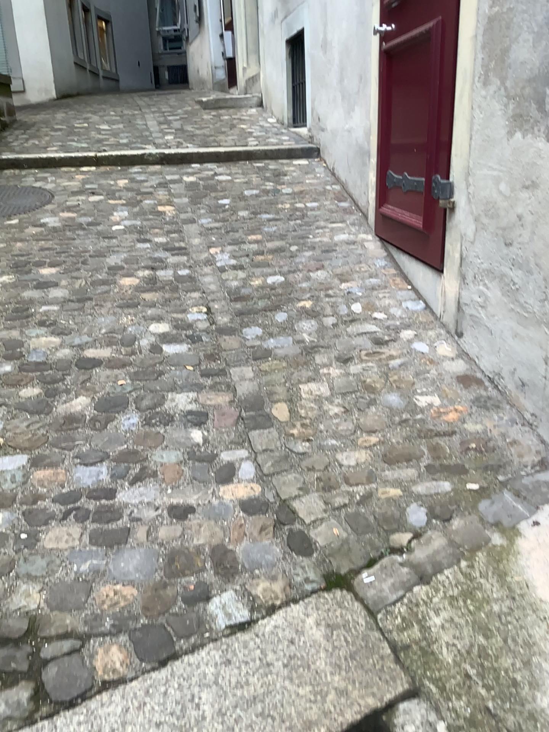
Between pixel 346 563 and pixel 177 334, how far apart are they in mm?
1224

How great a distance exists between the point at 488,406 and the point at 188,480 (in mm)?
969

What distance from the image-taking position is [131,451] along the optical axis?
1.83 m

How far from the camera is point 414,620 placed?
135 centimetres

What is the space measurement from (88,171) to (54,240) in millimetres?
1299

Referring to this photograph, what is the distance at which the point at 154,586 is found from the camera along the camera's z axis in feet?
4.65

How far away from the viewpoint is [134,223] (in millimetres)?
3453

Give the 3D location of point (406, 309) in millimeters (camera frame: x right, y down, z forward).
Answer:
(550, -203, 2518)

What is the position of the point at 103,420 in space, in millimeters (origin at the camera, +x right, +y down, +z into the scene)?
(-545, 200, 1946)

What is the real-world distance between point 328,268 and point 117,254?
1069 mm

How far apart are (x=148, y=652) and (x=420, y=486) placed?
83 cm

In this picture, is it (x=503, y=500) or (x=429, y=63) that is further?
(x=429, y=63)

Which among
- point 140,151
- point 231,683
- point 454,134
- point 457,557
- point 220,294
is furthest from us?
point 140,151

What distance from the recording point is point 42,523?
158 centimetres

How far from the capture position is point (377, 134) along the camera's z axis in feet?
10.1

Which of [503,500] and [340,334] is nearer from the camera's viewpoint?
[503,500]

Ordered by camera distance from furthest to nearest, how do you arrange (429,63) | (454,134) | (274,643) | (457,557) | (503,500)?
(429,63), (454,134), (503,500), (457,557), (274,643)

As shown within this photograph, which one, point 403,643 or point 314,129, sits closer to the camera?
point 403,643

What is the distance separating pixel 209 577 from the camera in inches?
56.9

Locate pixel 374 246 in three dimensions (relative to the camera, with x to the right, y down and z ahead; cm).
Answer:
(52, -58, 312)

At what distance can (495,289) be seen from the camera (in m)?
1.99

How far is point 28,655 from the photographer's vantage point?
124 centimetres

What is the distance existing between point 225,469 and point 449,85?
1571 millimetres
